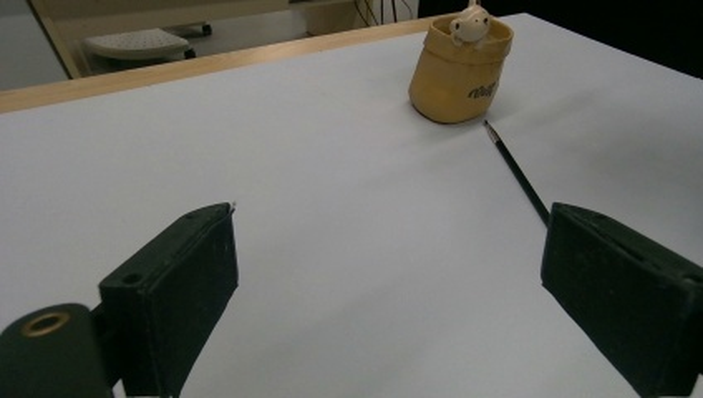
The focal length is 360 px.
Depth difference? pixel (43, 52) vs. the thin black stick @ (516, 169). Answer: about 80.0 centimeters
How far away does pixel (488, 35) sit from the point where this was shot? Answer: about 34.4 centimeters
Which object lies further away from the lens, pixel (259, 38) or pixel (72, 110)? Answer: pixel (259, 38)
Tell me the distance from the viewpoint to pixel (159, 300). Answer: about 6.2 centimeters
